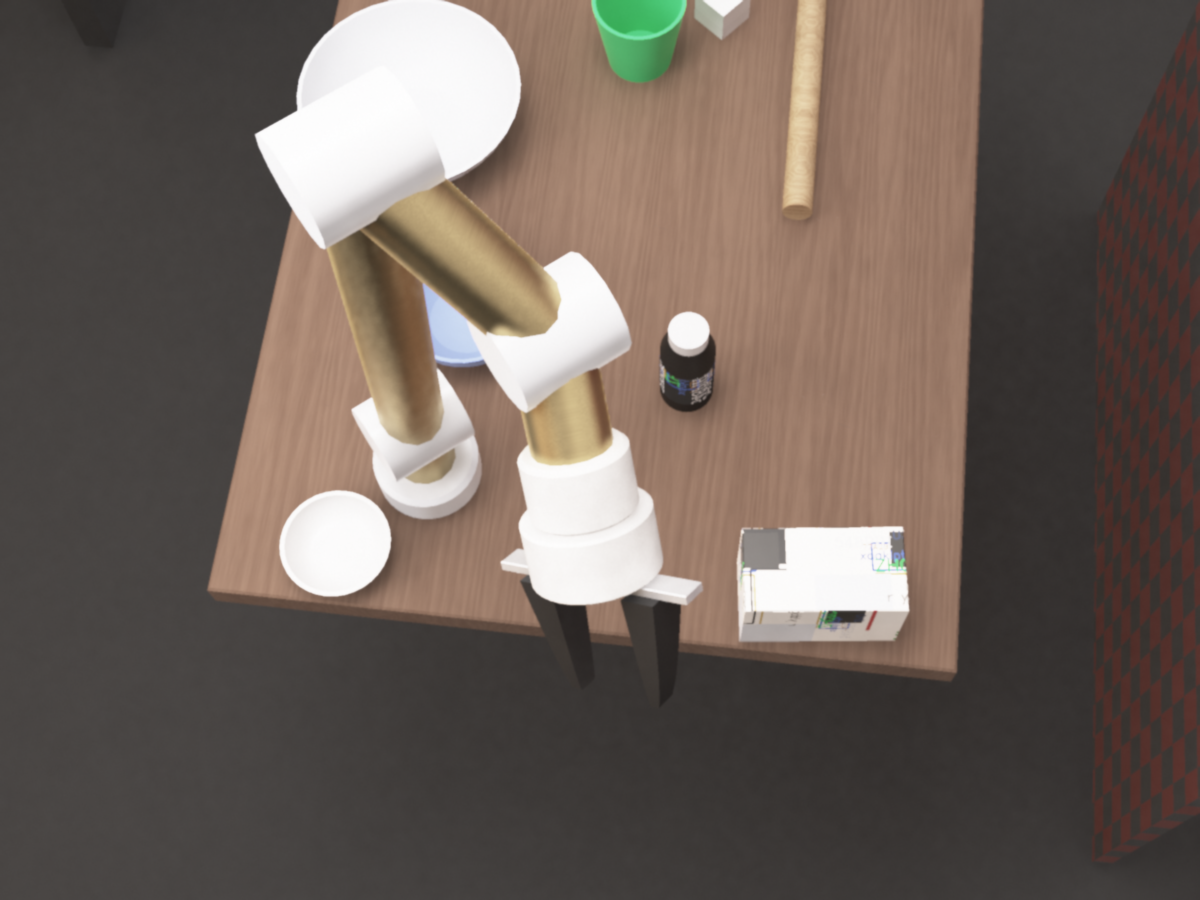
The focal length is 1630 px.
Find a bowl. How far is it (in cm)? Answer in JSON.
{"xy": [335, 543], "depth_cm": 126.1}
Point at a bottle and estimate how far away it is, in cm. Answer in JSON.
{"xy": [687, 363], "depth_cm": 122.4}
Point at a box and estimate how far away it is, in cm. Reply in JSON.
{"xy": [822, 584], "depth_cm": 115.8}
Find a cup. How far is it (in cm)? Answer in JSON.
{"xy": [639, 21], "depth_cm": 142.6}
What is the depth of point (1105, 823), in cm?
176.5
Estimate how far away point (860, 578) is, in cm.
115.9
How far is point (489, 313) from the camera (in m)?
0.838
